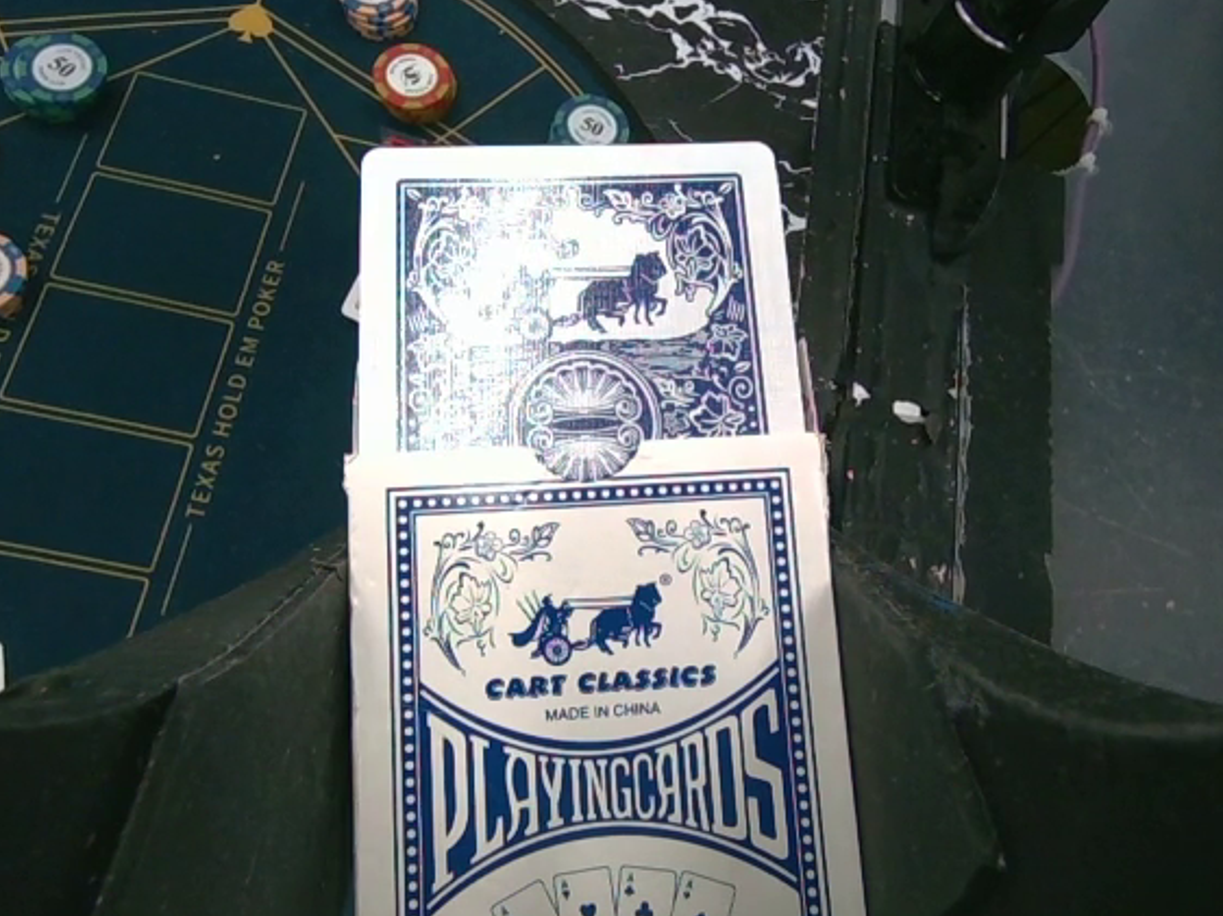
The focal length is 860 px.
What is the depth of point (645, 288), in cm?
12.5
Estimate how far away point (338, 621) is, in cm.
10.4
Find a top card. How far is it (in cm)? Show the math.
Position in the image: (575, 303)
Endpoints: (361, 316), (790, 310)
Span in pixels = √((790 − 361)² + (316 − 310)²) = 429 px
Physical span ≈ 6.2 cm
Distance from the camera = focal length × physical span ÷ span in pixels = 860 × 6.2 ÷ 429 = 12.4 cm
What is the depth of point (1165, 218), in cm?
53.8
